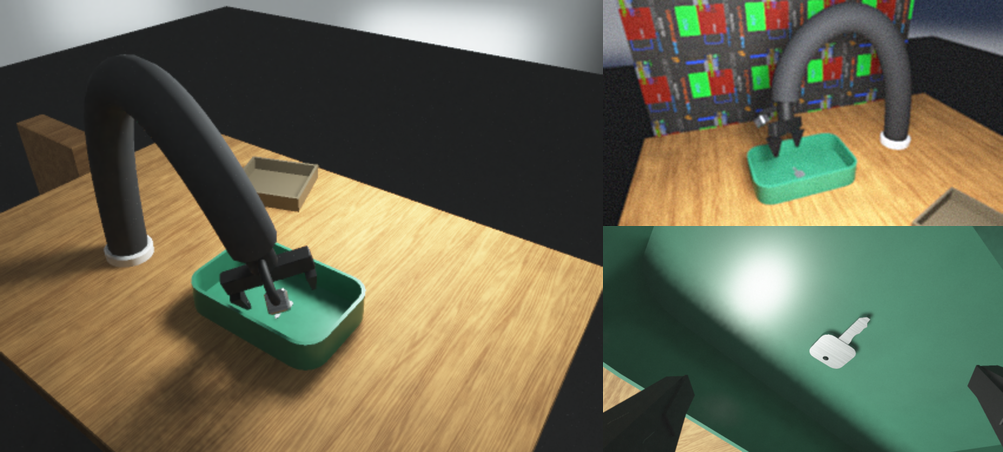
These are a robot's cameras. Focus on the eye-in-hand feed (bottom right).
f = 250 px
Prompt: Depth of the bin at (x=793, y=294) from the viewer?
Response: 140 mm

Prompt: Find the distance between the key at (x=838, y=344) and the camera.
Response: 152 mm

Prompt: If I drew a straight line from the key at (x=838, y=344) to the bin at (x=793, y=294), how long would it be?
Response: 41 mm

